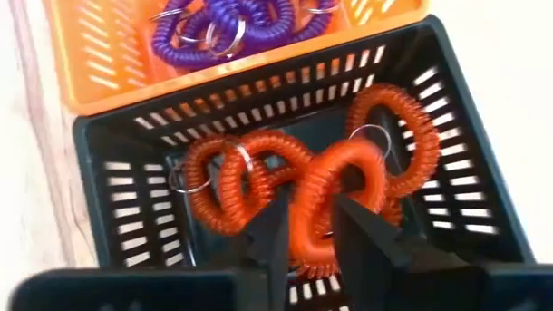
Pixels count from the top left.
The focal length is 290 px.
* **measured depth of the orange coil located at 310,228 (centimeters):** 13.3
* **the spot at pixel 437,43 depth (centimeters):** 11.6
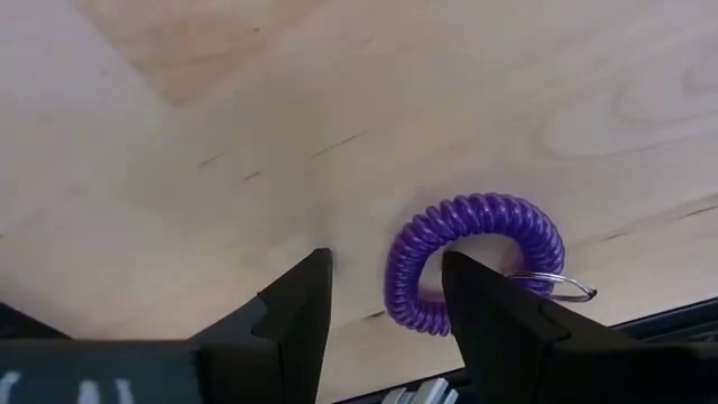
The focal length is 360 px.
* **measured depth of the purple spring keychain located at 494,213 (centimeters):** 9.3
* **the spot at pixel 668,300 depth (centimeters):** 13.0
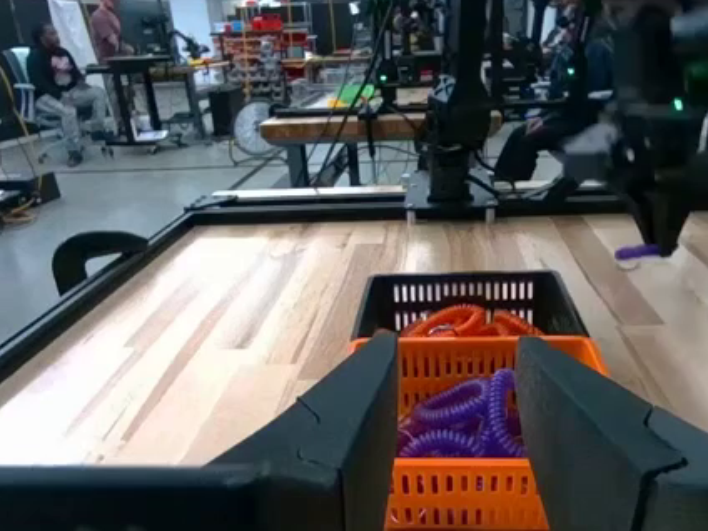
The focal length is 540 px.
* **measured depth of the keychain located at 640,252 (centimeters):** 49.6
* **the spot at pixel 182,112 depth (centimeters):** 466.5
